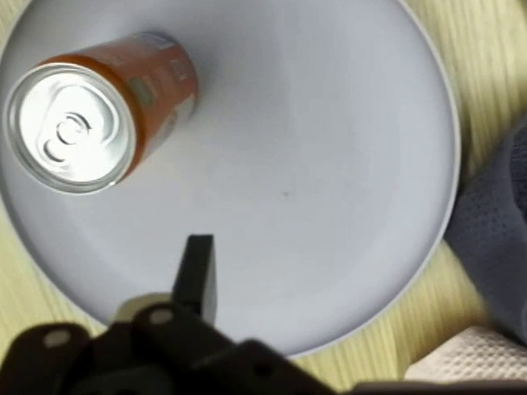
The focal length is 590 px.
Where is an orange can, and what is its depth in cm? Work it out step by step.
Pixel: (98, 105)
Edge pixels: (80, 50), (130, 172)
Size in pixels = √((130 - 80)² + (172 - 50)²) = 132 px
Physical size ≈ 5.1 cm
Depth = focal length · physical size / size in pixels = 590 · 5.1 / 132 = 22.8 cm
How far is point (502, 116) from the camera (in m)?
0.320
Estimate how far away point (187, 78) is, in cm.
30.2
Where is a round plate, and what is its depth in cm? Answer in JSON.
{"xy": [306, 169], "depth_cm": 33.7}
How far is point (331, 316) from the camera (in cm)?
36.6
